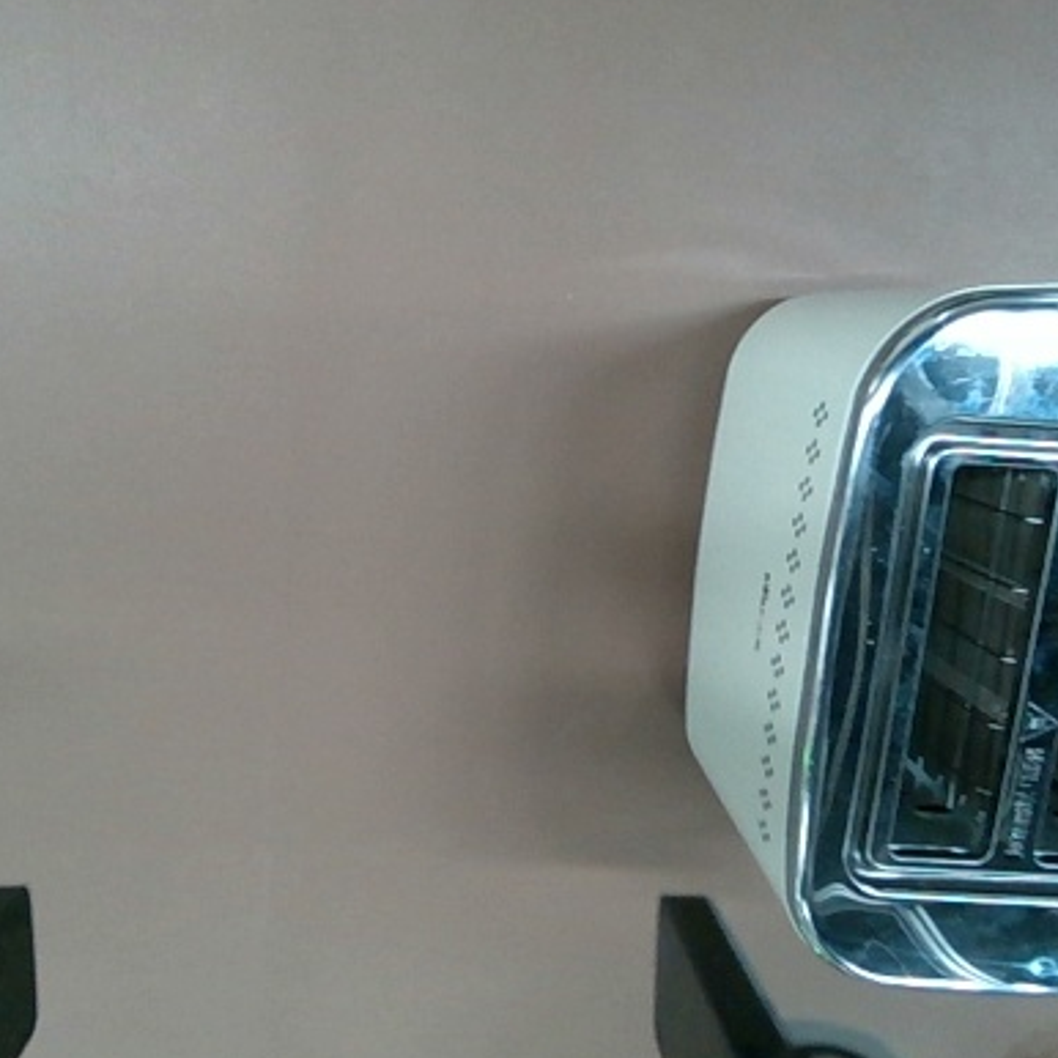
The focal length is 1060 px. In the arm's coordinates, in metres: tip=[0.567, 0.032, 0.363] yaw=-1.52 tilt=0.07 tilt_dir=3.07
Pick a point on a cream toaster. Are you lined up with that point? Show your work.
Cream toaster: at (1023, 634)
Spot straight below the gripper: (403, 515)
Gap right in the picture ≈ 0.209 m
Gap up in the picture ≈ -0.012 m
Picture right, in the arm's axes = (cos(yaw), sin(yaw)) = (cos(-1.52), sin(-1.52)) = (0.051, -0.999)
Picture up, in the arm's axes = (-sin(yaw), cos(yaw)) = (0.999, 0.051)
Move = gap right × picture right + gap up × picture up = 0.209 × (0.051, -0.999) + (-0.012) × (0.999, 0.051) = (-0.001, -0.209) m
Target = tip + move = (0.567, 0.032) + (-0.001, -0.209) = (0.566, -0.177) m
Length of the move = √((-0.001)² + (-0.209)²) = 0.209 m
Lined up (within 0.02 m)? 0.209 ≥ 0.02, so no
